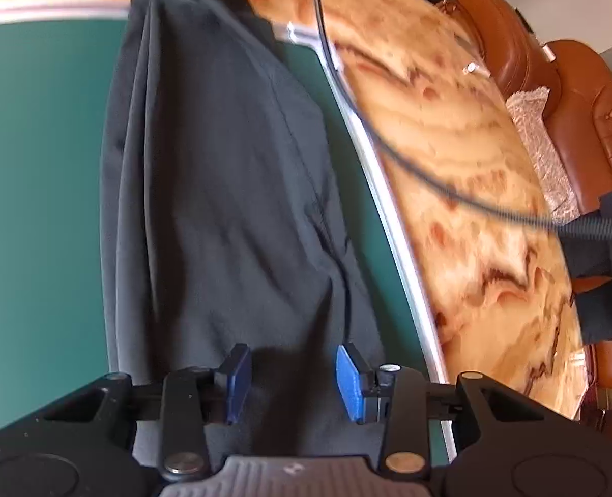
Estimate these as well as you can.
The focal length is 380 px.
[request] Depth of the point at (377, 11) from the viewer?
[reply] 0.449m
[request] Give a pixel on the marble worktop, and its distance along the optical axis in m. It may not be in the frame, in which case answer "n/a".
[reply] (469, 193), 0.424m
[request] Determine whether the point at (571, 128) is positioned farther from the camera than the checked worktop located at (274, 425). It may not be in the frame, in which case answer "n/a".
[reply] n/a
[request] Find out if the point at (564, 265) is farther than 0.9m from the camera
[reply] no
